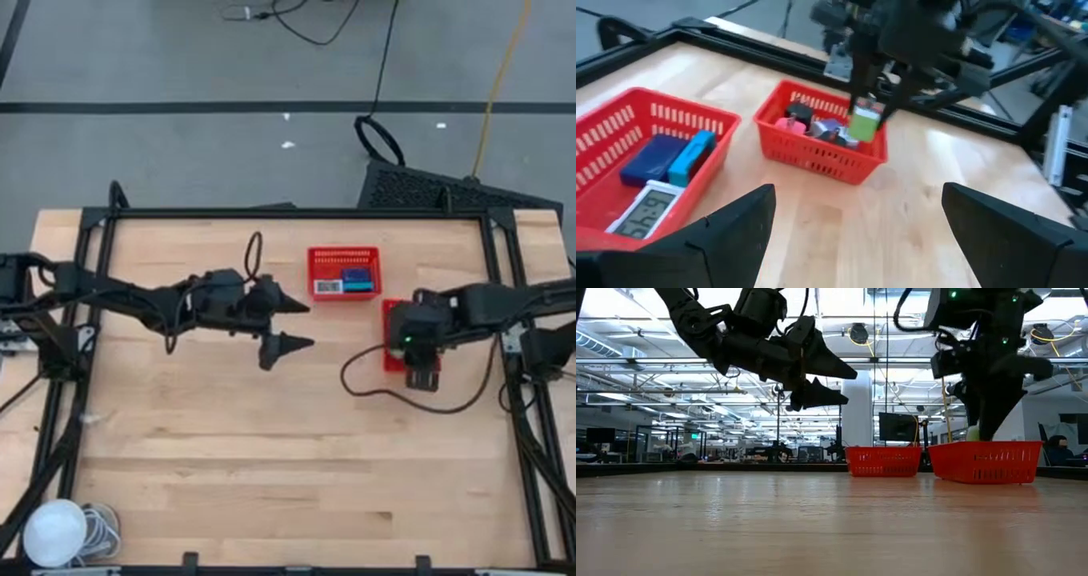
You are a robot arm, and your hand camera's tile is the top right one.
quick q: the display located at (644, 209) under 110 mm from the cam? no
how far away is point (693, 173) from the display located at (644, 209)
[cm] approx. 5 cm
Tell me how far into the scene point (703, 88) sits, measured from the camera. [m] approx. 0.39 m
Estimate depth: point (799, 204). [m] approx. 0.28 m
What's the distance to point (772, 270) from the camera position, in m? approx. 0.22 m
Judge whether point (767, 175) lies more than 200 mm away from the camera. yes
